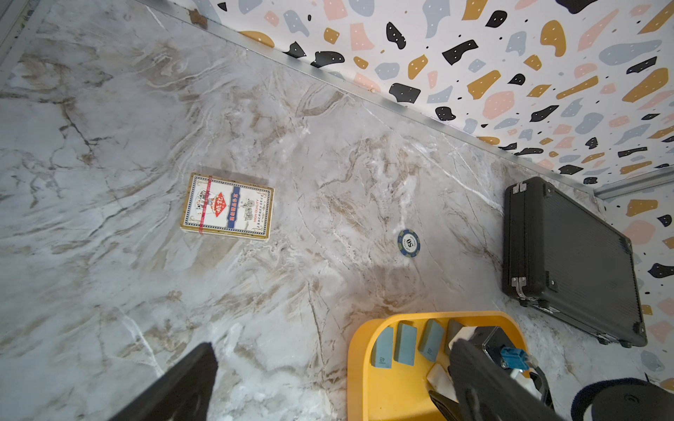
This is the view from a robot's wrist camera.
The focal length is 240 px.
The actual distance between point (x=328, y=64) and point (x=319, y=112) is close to 0.098 m.
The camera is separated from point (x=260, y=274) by 0.272 m.
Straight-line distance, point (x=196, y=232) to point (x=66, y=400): 0.160 m.
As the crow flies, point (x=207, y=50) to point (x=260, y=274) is 0.283 m.
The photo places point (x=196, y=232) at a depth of 0.258 m.
